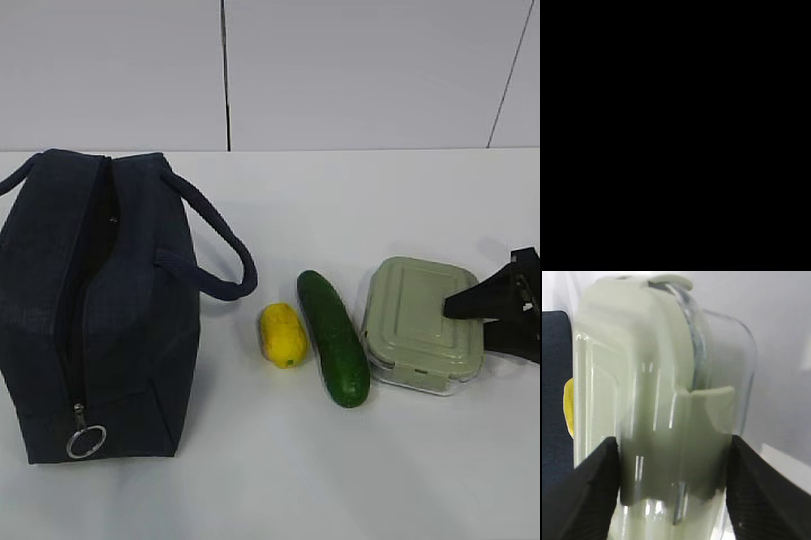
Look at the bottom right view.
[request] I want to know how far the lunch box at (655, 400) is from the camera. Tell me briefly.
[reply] It's roughly 0.097 metres from the lens.
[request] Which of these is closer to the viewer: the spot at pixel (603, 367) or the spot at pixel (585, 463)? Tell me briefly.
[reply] Should be the spot at pixel (585, 463).
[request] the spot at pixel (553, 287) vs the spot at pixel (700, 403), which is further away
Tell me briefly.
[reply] The spot at pixel (553, 287) is further away.
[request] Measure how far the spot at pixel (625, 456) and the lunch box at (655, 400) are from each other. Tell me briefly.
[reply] Roughly 0.026 metres in a straight line.
